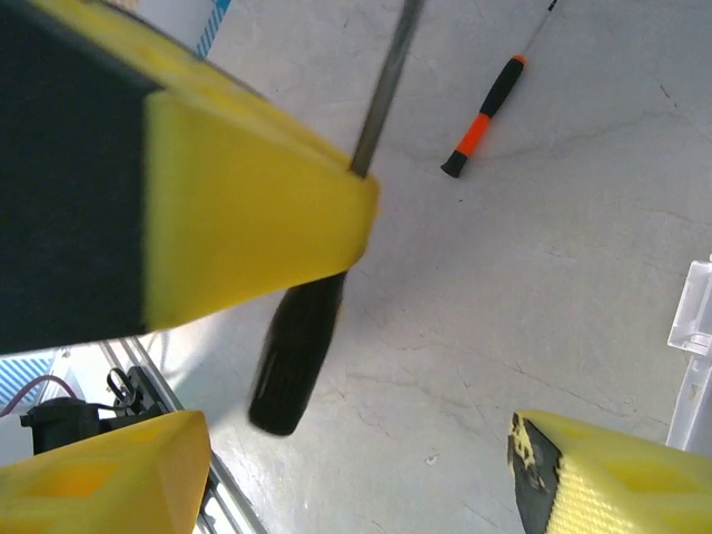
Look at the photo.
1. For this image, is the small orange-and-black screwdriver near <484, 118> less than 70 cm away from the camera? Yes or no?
Yes.
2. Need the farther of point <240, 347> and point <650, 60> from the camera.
Point <240, 347>.
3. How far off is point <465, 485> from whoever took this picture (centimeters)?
Approx. 29.6 cm.
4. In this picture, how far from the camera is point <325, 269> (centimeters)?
Approx. 8.1 cm.
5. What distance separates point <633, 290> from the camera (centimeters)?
Approx. 25.6 cm.
